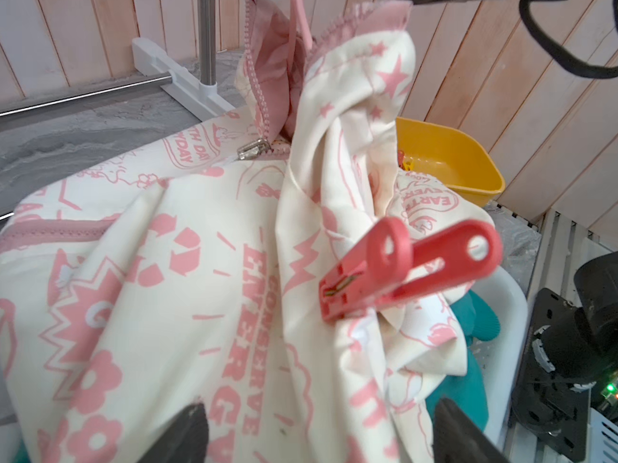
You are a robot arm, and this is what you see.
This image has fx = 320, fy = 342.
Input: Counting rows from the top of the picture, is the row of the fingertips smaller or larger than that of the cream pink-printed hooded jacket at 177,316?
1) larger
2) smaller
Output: 1
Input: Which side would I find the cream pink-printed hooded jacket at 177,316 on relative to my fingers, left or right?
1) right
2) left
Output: 2
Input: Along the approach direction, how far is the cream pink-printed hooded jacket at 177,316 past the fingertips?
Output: 21 millimeters
